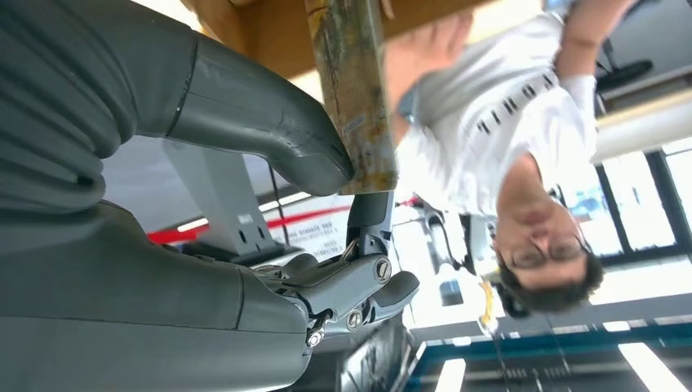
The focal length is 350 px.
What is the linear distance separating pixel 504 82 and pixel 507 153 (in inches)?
6.19

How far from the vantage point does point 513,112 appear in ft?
2.568

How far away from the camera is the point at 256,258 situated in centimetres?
123.4

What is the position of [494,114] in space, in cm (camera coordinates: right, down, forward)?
(33.5, -19.2, 78.6)

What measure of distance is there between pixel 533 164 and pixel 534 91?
0.162 metres

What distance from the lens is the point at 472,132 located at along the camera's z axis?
0.783 metres

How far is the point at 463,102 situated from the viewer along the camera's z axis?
77.6 cm

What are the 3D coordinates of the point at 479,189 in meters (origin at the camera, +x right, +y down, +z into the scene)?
(0.306, -0.024, 0.803)

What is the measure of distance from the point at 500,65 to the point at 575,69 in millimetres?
208

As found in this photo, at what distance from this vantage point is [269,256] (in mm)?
1290

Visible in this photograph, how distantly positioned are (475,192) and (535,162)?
0.151 m

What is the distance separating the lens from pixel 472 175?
798 millimetres

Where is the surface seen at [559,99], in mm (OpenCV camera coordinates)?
(484, -229, 790)

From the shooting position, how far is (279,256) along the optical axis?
1.327 meters

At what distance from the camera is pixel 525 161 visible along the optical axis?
2.594 feet

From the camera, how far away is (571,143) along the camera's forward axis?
801 mm
